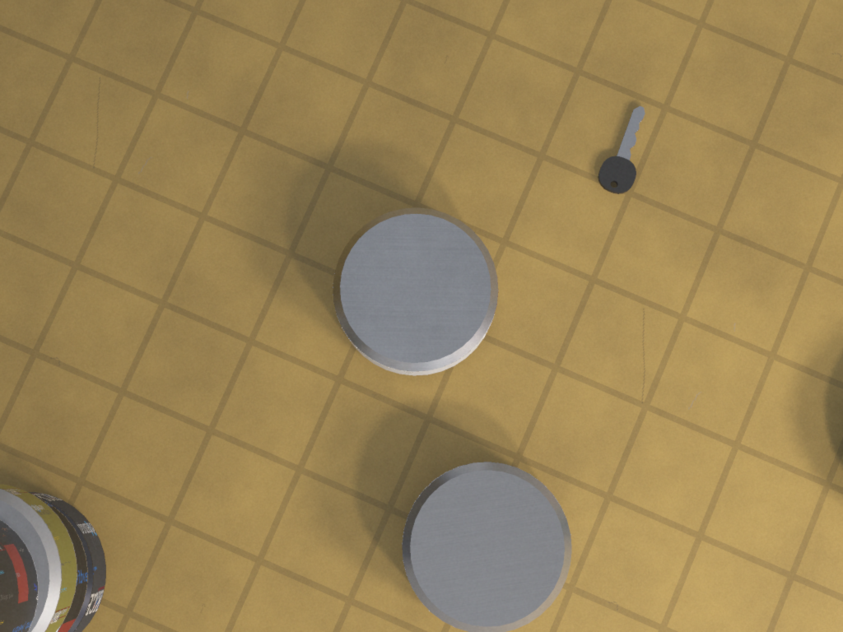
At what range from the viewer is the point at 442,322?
26.01 inches

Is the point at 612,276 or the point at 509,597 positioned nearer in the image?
the point at 509,597

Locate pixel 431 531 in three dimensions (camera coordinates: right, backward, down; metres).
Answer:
(0.005, -0.648, 0.107)

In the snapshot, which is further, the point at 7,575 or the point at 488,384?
the point at 488,384

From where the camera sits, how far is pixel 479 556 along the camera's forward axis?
646 mm

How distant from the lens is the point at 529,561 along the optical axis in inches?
25.43

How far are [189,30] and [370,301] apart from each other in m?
0.189

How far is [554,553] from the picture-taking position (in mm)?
646

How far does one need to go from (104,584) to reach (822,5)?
0.497m

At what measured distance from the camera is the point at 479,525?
648mm

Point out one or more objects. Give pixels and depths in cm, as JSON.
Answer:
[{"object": "can", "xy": [415, 290], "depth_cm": 66.3}]

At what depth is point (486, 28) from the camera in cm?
71.6

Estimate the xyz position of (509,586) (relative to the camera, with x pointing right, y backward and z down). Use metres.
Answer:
(0.044, -0.644, 0.134)

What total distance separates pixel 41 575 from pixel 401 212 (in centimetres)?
24.9

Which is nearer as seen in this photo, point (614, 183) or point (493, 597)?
point (493, 597)

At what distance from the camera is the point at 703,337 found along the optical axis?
2.278ft

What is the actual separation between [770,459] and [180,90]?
0.375 metres

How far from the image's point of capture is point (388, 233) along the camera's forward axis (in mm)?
666
